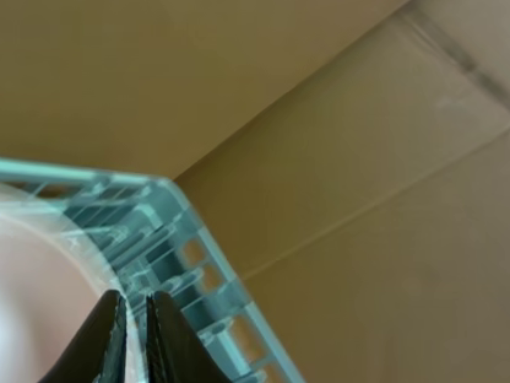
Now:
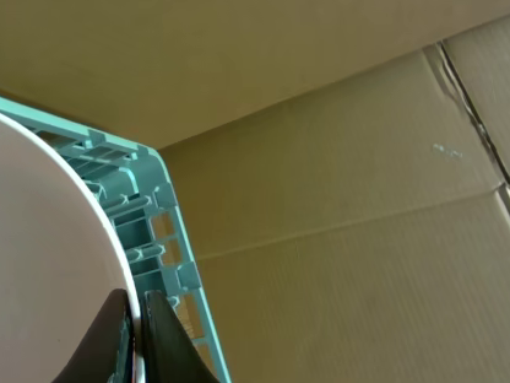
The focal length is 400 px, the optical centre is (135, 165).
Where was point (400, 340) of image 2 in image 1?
[473, 308]
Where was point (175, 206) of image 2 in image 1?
[199, 230]
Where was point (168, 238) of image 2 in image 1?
[202, 263]
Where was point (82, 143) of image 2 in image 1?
[91, 188]
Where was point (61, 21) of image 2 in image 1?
[41, 77]
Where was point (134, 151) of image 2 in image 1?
[145, 185]
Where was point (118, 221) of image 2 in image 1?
[147, 260]
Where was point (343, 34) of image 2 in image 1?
[309, 23]
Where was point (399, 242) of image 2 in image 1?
[434, 207]
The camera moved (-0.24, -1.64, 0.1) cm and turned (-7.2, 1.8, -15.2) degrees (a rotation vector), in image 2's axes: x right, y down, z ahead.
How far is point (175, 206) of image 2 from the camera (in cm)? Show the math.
Same point in image 1: (199, 230)
Lens distortion: small
Corrected for the turn = (199, 230) rotated by (7.2, -1.8, 15.2) degrees = (173, 192)
Disparity in y = 192 - 206 = -14 px
Pixels from centre = 192 - 165 = 27 px
Depth = (focal length * move down - pixels from centre * move ahead) / disparity = (400 * (-1.64) - 27 * 0.1) / (-14) = (-656 - 2.7) / (-14) = -658.7 / (-14) = 47.1 cm
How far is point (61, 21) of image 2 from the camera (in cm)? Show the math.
Same point in image 1: (41, 77)
Lens distortion: small
Corrected for the turn = (41, 77) rotated by (7.2, -1.8, 15.2) degrees = (58, -2)
Disparity in y = -2 - 21 = -23 px
Pixels from centre = -2 - 165 = -167 px
Depth = (focal length * move down - pixels from centre * move ahead) / disparity = (400 * (-1.64) - (-167) * 0.1) / (-23) = (-656 - (-16.7)) / (-23) = -639.3 / (-23) = 27.8 cm
